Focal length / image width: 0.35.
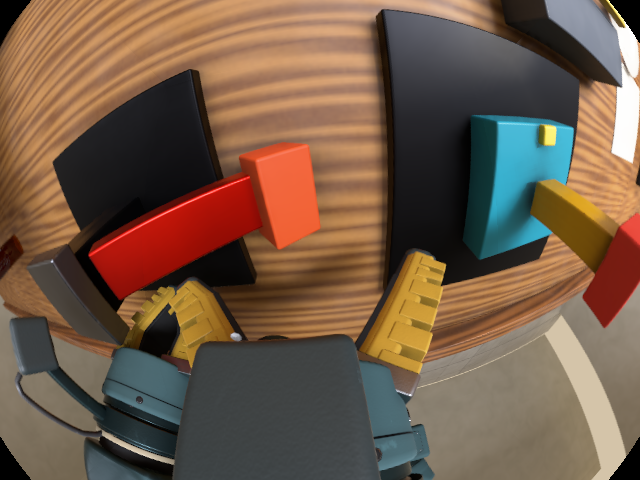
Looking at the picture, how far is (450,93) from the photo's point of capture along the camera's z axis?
0.363 ft

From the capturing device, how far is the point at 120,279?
9.2cm

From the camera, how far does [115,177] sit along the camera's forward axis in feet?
0.42

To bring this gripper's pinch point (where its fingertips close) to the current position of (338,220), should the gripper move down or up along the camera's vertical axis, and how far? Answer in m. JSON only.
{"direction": "up", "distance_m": 0.040}

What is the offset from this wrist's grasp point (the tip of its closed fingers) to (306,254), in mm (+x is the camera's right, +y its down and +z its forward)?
(-2, -12, 69)

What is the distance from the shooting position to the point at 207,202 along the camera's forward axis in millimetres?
113

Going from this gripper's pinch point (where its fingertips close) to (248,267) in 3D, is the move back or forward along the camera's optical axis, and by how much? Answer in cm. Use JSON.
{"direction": "forward", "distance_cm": 5.8}

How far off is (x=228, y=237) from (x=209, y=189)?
32 mm

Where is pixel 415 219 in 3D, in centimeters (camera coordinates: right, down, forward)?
(7.4, -1.6, 16.5)

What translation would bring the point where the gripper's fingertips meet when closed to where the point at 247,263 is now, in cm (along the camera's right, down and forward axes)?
(-5.2, -0.5, 5.6)

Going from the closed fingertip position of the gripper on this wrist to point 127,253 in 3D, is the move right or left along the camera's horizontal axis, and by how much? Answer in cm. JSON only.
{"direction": "left", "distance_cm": 9.5}

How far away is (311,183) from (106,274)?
13.5 cm

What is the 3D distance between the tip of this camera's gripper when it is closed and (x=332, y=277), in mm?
89

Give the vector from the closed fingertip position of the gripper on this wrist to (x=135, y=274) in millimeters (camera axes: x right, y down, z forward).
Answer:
(-96, -5, -29)

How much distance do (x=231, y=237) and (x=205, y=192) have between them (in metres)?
0.03

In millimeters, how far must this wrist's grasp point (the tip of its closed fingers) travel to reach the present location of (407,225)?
95

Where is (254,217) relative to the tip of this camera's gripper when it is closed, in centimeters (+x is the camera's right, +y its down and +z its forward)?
(-3.1, -3.9, 0.8)

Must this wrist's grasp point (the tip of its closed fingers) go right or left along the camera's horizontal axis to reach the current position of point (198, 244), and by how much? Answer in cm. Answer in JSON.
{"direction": "left", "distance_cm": 6.1}

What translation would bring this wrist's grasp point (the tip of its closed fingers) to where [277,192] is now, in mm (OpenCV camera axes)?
(-14, -51, -7)

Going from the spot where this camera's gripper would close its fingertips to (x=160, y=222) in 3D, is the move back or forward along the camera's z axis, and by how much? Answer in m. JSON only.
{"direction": "back", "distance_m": 0.028}
